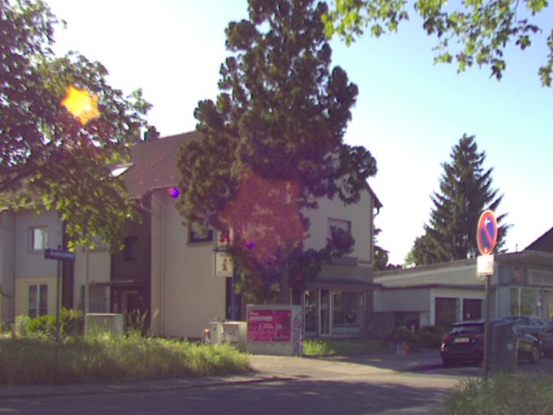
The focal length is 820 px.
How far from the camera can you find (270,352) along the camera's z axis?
2672 centimetres

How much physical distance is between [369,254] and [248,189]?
13386 mm

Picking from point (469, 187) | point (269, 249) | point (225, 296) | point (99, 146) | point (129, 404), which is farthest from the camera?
point (469, 187)

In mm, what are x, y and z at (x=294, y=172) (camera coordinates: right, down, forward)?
(630, -1128, 28000)

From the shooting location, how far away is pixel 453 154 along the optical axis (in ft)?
196

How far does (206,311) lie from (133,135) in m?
11.4

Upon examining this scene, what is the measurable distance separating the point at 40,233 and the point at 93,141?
2213cm

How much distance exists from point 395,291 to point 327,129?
13.3m

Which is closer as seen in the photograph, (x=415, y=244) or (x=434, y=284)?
(x=434, y=284)

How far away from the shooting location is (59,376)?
1669 centimetres

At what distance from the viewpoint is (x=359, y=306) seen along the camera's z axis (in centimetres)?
3835

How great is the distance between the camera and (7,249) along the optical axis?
43482mm

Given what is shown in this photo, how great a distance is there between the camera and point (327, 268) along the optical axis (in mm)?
36557

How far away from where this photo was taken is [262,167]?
26799mm

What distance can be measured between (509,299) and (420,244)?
2157cm

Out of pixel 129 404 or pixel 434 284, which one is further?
pixel 434 284

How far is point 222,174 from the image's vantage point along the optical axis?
101 feet

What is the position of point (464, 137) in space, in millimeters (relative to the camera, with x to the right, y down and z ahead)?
(13666, -4857, 59615)

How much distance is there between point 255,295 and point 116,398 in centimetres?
1324

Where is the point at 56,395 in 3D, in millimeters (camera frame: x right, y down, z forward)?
(-4148, 3452, 15510)

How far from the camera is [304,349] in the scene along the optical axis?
27524 millimetres

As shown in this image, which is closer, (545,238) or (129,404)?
(129,404)

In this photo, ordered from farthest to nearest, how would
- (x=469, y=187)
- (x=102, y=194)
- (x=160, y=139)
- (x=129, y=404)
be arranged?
(x=469, y=187) → (x=160, y=139) → (x=102, y=194) → (x=129, y=404)
